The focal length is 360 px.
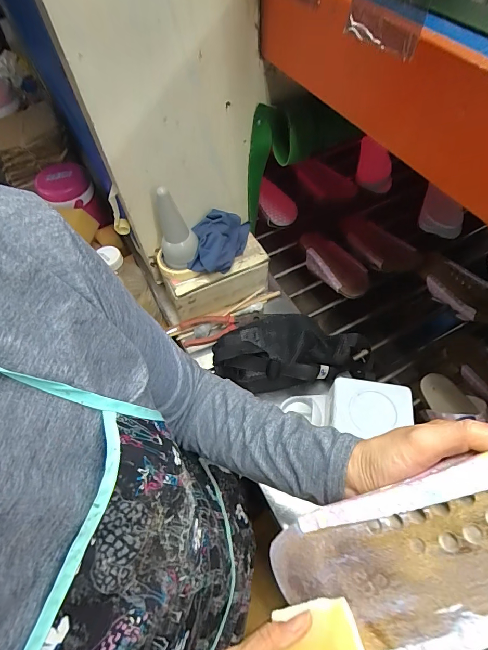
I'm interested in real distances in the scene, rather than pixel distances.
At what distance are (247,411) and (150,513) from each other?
0.446ft

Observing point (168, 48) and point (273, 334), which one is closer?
point (168, 48)

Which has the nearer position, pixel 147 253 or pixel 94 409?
pixel 94 409

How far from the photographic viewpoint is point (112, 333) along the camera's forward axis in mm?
227

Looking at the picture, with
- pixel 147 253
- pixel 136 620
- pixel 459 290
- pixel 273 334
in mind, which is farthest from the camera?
pixel 459 290

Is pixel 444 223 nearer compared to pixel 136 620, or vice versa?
pixel 136 620

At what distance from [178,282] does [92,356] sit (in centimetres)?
44.7

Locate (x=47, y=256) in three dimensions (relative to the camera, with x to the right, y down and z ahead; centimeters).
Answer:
(-11.0, -3.8, 19.9)

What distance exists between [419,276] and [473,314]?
0.135 m

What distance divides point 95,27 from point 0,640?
0.527 m

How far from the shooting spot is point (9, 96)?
3.771ft

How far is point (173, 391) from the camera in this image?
0.332 m

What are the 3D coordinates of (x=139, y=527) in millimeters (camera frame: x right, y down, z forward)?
(-63, 121, 213)

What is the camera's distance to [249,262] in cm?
68.0

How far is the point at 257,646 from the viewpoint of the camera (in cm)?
20.5

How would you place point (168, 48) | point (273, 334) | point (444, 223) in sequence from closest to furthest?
point (168, 48) → point (273, 334) → point (444, 223)

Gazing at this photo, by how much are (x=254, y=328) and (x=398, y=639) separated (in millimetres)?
472

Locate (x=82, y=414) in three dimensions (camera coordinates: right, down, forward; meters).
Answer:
(-0.094, 0.052, 0.208)

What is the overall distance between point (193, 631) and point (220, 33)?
2.062 feet

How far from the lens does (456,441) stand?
0.214m

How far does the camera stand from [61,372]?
0.665ft

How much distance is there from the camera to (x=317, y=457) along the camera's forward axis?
0.276 metres

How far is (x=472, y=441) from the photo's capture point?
0.209 metres
